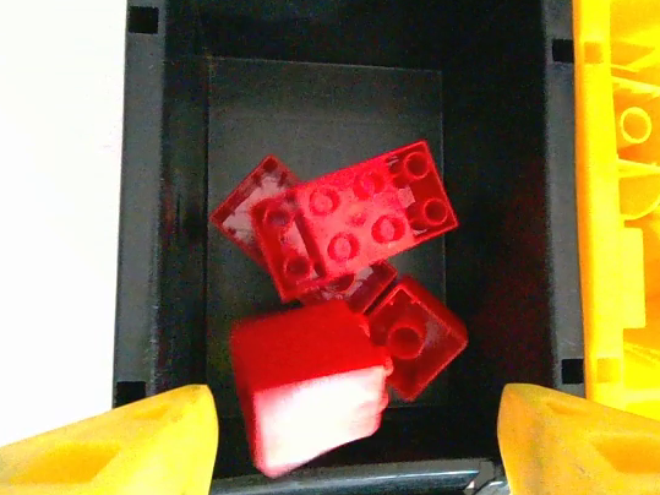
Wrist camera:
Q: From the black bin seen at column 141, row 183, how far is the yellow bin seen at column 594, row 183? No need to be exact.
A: 12 cm.
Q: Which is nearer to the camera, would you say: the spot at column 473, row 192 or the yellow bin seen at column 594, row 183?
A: The yellow bin seen at column 594, row 183.
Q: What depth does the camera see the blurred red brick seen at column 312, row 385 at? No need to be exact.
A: 13 cm.
